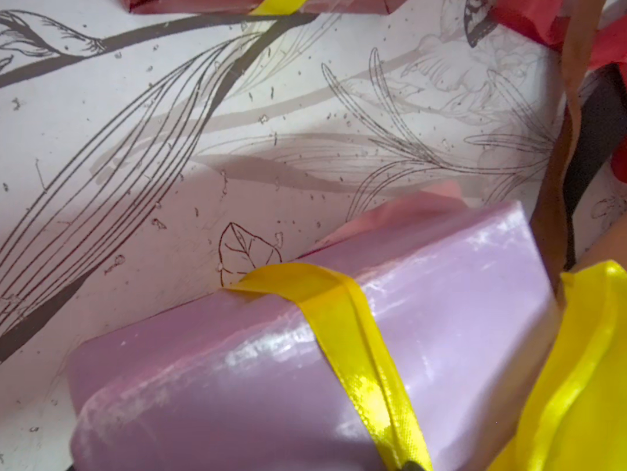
(1) camera to the spot at [271, 315] distance pls
No need to be exact.
Solution: 9 cm.
(2) Need depth of the spot at [588, 465] from the camera. No need to be exact.
Solution: The depth is 10 cm.
(3) From the camera, how far is the spot at [497, 157]? No need to be exact.
Solution: Depth: 23 cm.
(4) For this image, is the camera closer to the spot at [181, 224] or not, when compared with the spot at [332, 304]? True or false?
Solution: false
